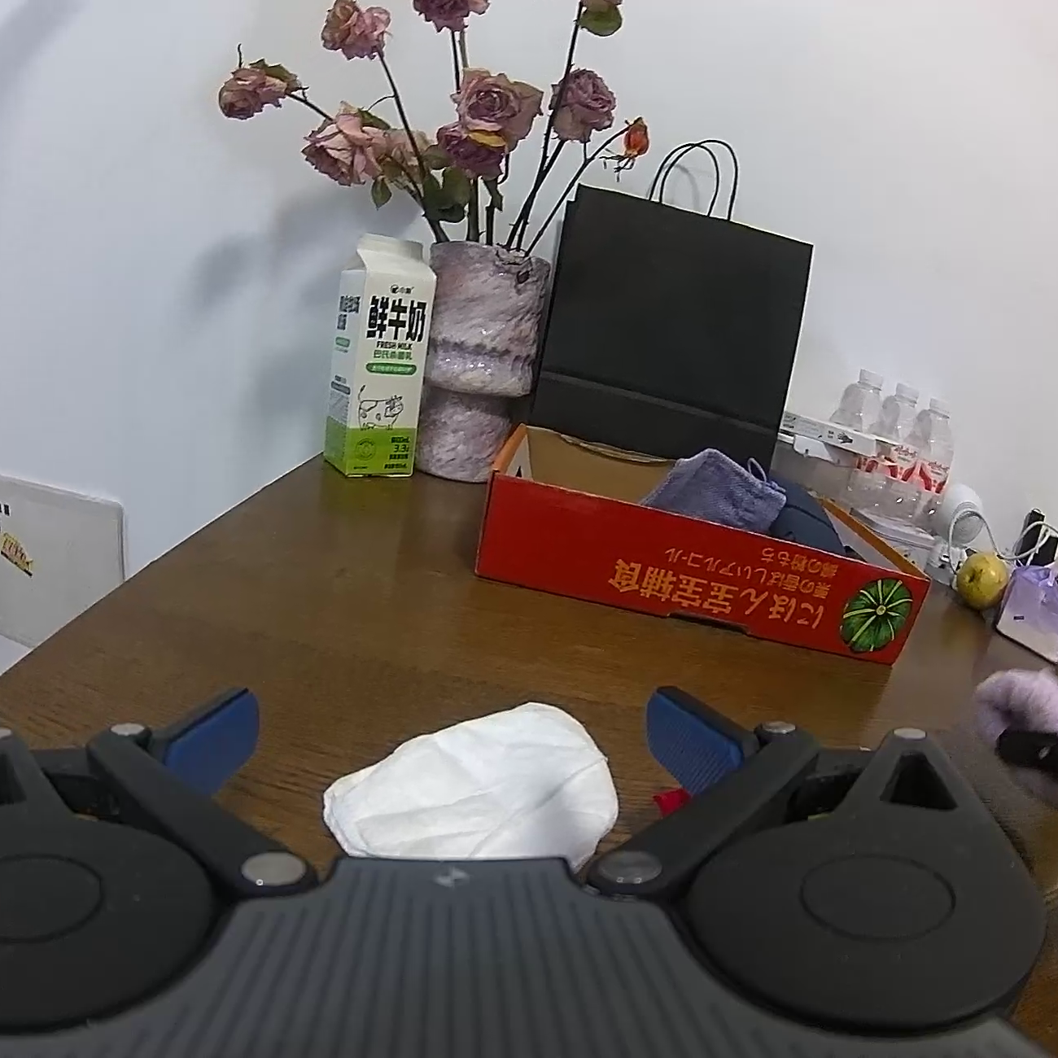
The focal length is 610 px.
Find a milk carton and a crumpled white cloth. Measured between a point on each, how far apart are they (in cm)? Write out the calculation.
Milk carton: pixel (380, 359), depth ~ 54.4 cm
Crumpled white cloth: pixel (478, 786), depth ~ 20.0 cm
Offset in the image plane ~ 26.7 cm
Depth offset = 54.4 - 20.0 = 34.4 cm
Straight-line distance = sqrt(offset in the image plane**2 + depth offset**2) = sqrt(26.7**2 + 34.4**2) = 43.5 cm
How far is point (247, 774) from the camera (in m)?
0.20
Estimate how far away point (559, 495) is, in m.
0.37
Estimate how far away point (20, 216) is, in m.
0.69
